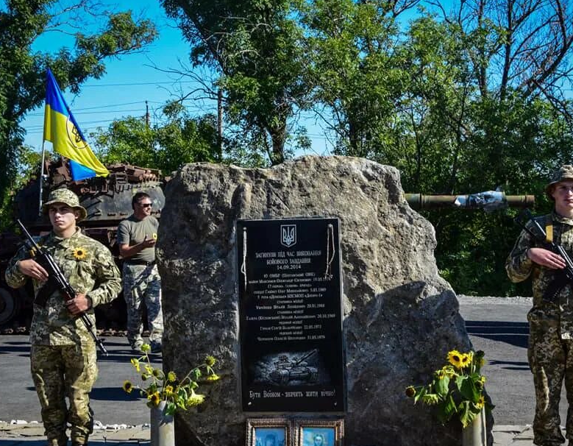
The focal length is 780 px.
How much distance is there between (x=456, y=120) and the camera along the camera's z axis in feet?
68.2

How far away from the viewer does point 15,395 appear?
25.5 feet

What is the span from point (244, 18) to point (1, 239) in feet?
35.1

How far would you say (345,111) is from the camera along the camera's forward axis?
65.9ft

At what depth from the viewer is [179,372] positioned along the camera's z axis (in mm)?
5247

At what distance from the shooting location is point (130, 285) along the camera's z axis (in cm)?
919

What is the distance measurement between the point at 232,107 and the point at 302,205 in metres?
15.2

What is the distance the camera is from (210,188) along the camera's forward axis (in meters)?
5.39

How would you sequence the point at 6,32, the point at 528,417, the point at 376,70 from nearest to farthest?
1. the point at 528,417
2. the point at 376,70
3. the point at 6,32

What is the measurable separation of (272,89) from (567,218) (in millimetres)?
15584

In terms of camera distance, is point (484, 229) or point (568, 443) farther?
point (484, 229)

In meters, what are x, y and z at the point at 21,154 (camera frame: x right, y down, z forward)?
(-9.17, -2.38, 27.17)

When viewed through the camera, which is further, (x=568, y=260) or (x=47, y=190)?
(x=47, y=190)

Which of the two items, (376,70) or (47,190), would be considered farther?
(376,70)

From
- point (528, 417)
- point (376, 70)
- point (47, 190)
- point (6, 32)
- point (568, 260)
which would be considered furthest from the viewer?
point (6, 32)

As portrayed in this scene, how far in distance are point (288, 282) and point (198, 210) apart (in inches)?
31.5

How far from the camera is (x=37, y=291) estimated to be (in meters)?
5.44

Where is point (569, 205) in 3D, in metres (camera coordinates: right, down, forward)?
(1.89, -0.12, 5.12)

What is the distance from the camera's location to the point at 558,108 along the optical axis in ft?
72.1

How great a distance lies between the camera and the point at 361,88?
19645 millimetres

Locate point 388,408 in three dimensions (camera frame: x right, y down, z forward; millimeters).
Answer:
(666, 1215, 5070)

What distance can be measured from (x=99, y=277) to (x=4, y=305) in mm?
8622

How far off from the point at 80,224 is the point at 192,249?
913 cm
